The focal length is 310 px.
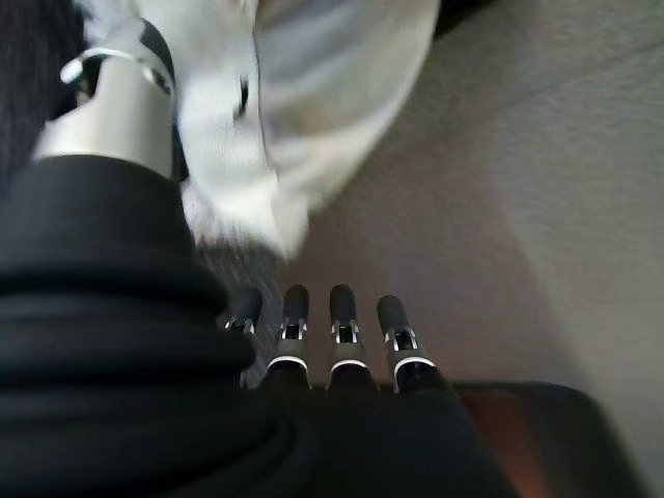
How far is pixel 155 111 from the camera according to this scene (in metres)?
0.06

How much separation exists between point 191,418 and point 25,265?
30 millimetres

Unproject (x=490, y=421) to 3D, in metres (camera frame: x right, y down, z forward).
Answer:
(0.343, 0.315, 0.571)

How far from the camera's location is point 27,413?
1.43 inches

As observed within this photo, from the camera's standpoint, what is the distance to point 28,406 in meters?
0.04

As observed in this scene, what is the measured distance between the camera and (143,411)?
0.04 metres

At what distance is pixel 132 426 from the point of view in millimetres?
40

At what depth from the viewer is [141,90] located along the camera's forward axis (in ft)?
0.20

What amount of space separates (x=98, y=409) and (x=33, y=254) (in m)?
0.02

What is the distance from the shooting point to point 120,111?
5.7 centimetres

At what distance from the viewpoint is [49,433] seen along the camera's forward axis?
36 millimetres

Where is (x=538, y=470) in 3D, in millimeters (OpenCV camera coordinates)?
(371, 347, 483)

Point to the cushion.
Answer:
[312,93]

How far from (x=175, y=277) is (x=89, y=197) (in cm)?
1.7
